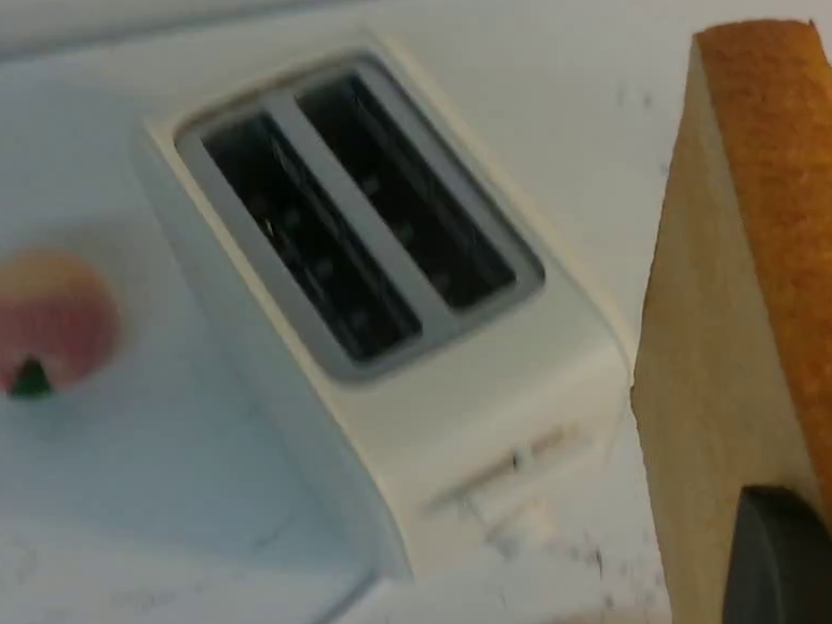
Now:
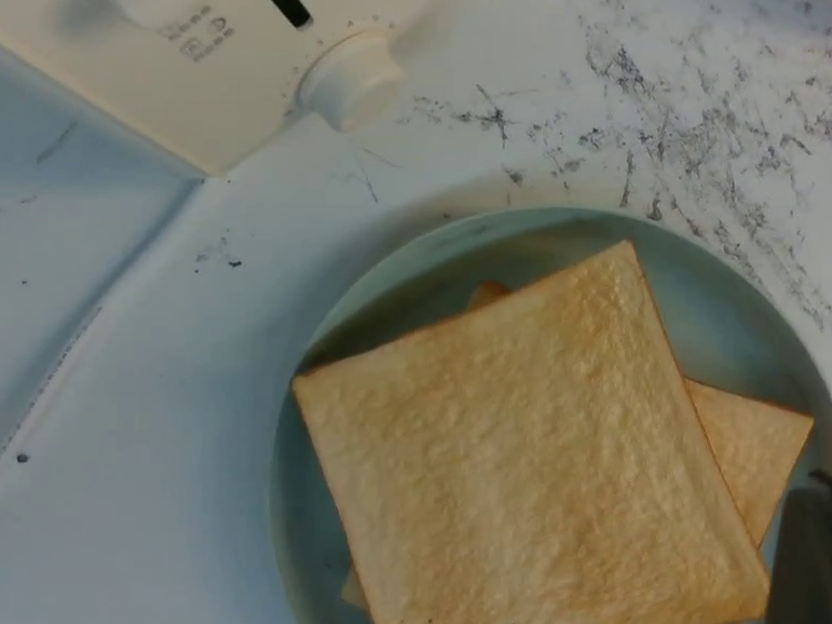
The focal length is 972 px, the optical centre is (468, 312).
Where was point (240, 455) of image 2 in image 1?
out of view
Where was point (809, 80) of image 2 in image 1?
hidden
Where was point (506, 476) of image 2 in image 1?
out of view
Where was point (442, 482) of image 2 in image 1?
out of view
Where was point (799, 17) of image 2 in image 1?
hidden
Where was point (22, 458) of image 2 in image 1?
out of view
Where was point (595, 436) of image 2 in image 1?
out of view
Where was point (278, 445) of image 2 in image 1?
out of view
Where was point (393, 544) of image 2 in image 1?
out of view
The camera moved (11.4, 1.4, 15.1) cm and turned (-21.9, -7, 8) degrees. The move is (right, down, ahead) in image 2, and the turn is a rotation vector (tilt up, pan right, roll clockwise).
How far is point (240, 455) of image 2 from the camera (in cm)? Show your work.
Same point in image 1: out of view, so can't triangulate
Estimated depth ≈ 34.6 cm
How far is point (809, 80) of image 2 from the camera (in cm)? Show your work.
Same point in image 1: hidden, so can't triangulate
Estimated depth ≈ 34.0 cm
